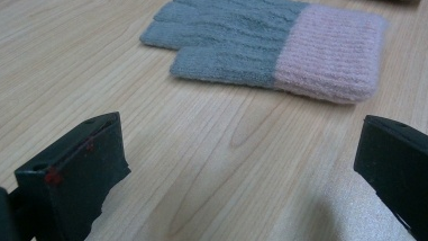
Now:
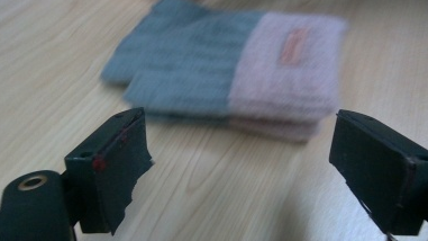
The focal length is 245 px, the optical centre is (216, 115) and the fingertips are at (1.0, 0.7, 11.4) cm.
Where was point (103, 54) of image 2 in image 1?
[142, 19]
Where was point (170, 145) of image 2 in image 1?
[211, 104]
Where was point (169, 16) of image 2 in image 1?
out of view
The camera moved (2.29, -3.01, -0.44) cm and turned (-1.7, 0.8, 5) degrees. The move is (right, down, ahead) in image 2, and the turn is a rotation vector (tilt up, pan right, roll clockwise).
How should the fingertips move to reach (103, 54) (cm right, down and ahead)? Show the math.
Same point in image 1: (142, 19)
Lens distortion: small
With the camera's turn undone = (142, 19) rotated by (1.7, -0.8, -5) degrees = (129, 17)
Disparity in y = 17 - 54 = -37 px
Pixels from centre = 17 - 115 = -98 px
Depth = (focal length * move down - pixels from centre * move ahead) / disparity = (245 * (-3.01) - (-98) * (-0.44)) / (-37) = (-737.45 - 43.12) / (-37) = -780.57 / (-37) = 21.1 cm
Right of the camera = (x - centre x) * depth / focal length = (103 - 216) * 21.1 / 245 = -9.7 cm
Down from the camera = (y - centre y) * depth / focal length = (54 - 115) * 21.1 / 245 = -5.3 cm
Offset = (right, down, depth) - fingertips = (-9.7, -5.3, 21.1) - (1.0, 0.7, 11.4) = (-10.7, -6.0, 9.7) cm
If I closed now, would that point be between the fingertips? no
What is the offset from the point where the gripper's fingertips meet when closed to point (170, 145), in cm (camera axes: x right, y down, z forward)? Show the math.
Same point in image 1: (211, 104)
Lens distortion: small
With the camera's turn undone = (211, 104) rotated by (1.7, -0.8, -5) degrees = (206, 97)
Disparity in y = 97 - 145 = -48 px
Pixels from centre = 97 - 115 = -18 px
Depth = (focal length * move down - pixels from centre * move ahead) / disparity = (245 * (-3.01) - (-18) * (-0.44)) / (-48) = (-737.45 - 7.92) / (-48) = -745.37 / (-48) = 15.5 cm
Right of the camera = (x - centre x) * depth / focal length = (170 - 216) * 15.5 / 245 = -2.9 cm
Down from the camera = (y - centre y) * depth / focal length = (145 - 115) * 15.5 / 245 = 1.9 cm
Offset = (right, down, depth) - fingertips = (-2.9, 1.9, 15.5) - (1.0, 0.7, 11.4) = (-3.9, 1.2, 4.1) cm
If I closed now, would that point be between the fingertips? no
